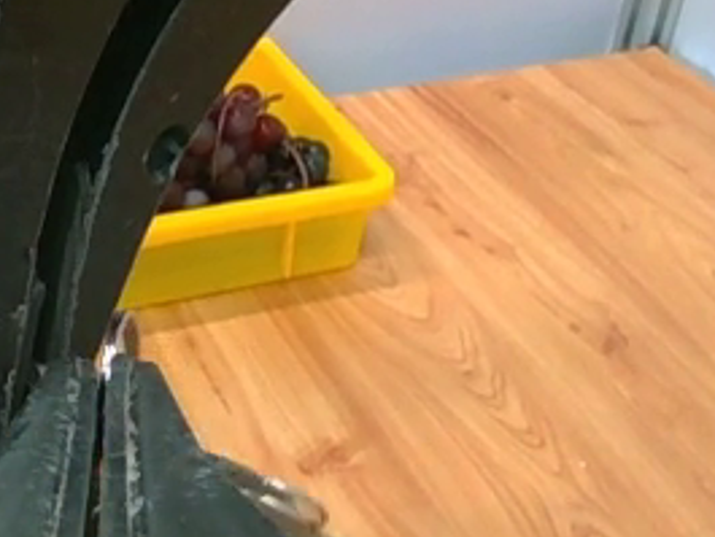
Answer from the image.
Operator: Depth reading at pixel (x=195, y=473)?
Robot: 0.102 metres
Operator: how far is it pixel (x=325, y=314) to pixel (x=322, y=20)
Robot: 0.304 metres
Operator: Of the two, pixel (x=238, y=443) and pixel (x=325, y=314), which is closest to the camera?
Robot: Pixel (x=238, y=443)
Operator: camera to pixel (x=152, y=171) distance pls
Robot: 0.174 metres
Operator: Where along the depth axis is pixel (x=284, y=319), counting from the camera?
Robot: 0.631 metres
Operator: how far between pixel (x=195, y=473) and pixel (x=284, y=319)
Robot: 0.530 metres
